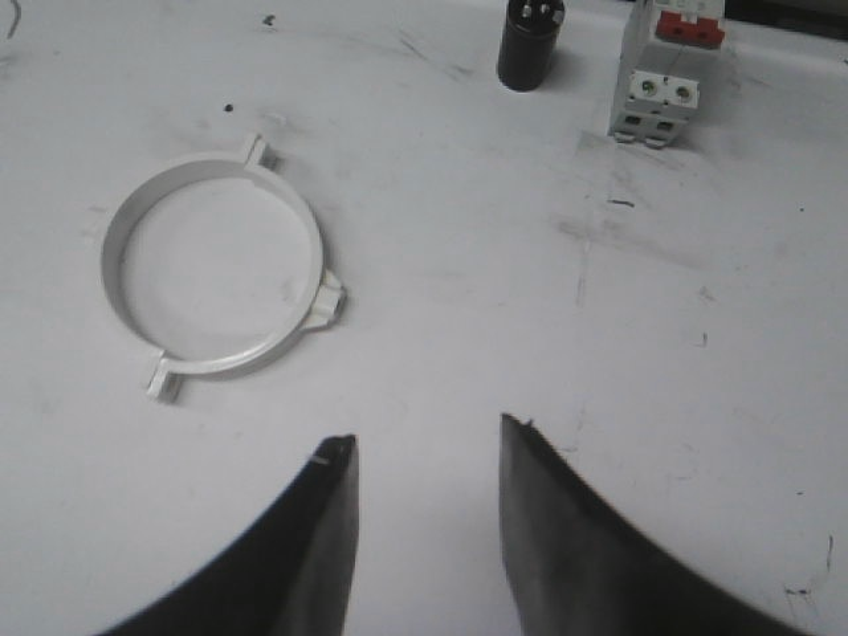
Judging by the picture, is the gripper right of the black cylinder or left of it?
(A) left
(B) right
A

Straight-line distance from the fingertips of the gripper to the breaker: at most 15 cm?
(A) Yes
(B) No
B

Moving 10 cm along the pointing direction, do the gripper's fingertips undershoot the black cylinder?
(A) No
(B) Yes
B

